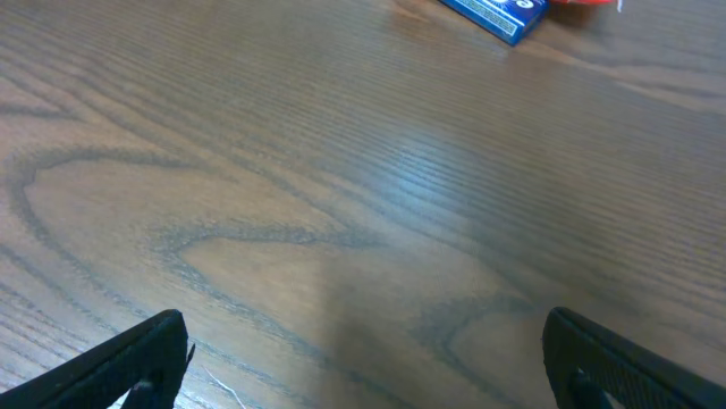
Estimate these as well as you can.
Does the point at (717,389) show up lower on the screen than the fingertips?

yes

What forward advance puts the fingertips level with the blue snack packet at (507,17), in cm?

about 21.5 cm

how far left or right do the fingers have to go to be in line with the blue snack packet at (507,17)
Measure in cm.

right: 10.2 cm

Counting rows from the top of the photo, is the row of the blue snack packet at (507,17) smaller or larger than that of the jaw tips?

smaller

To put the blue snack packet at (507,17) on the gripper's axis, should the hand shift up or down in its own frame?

up

